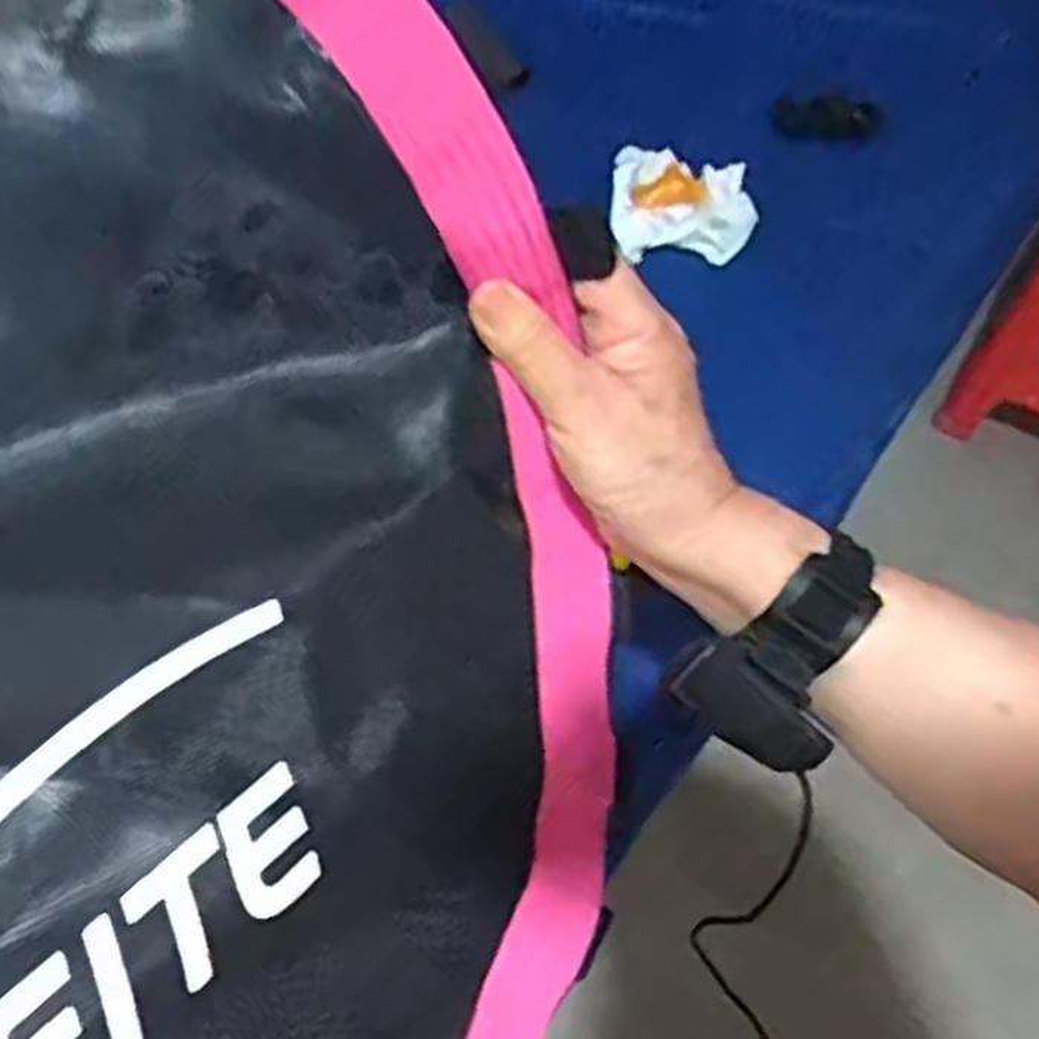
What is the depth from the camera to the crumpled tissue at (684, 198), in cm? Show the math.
Edges: (608, 212), (758, 212)
Actual span across the view ≈ 13.2 cm
Apparent span = 758 - 608 = 150 px
Focal length ≈ 1090 px
Depth = focal length * actual span / apparent span = 1090 * 13.2 / 150 = 95.9 cm
